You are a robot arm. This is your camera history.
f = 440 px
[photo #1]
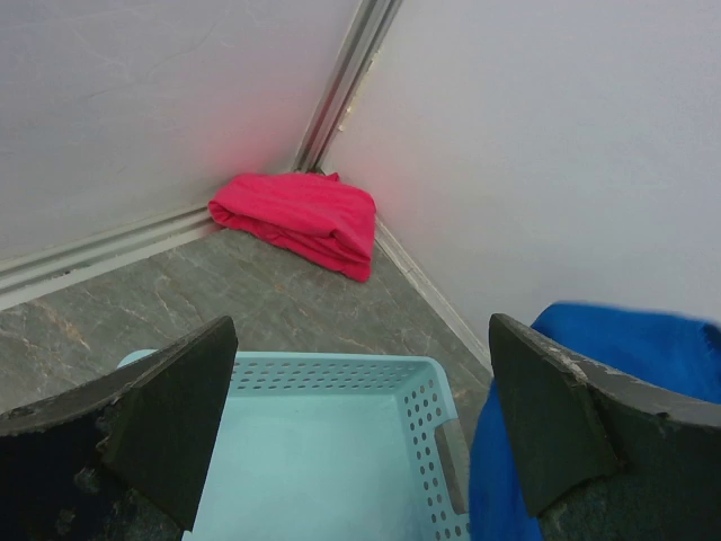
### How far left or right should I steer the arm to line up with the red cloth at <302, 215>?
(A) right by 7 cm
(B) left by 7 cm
B

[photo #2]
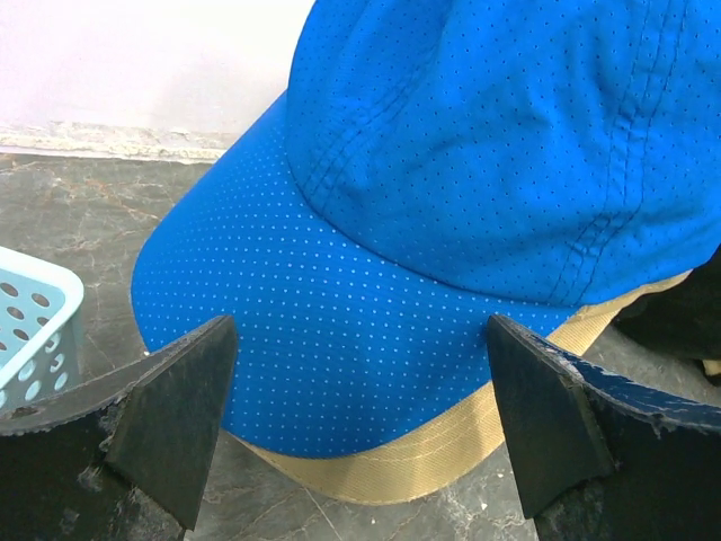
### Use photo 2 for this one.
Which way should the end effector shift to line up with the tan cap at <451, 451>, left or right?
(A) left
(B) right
B

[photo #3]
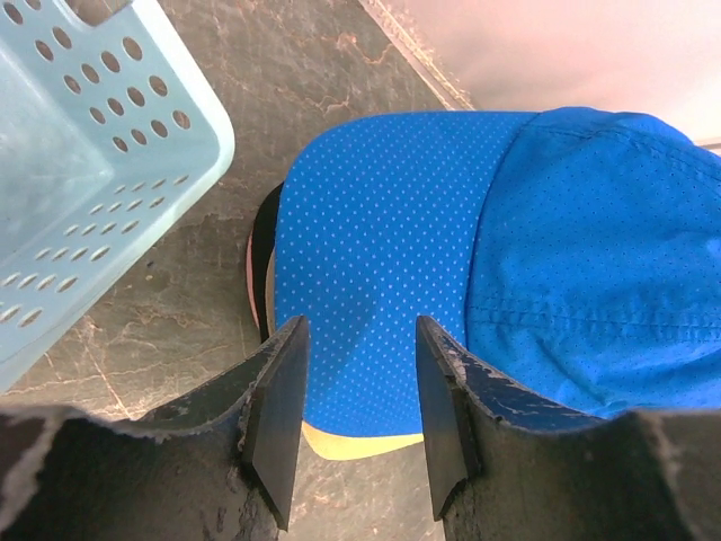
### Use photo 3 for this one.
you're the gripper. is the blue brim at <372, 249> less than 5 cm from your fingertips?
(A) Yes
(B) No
A

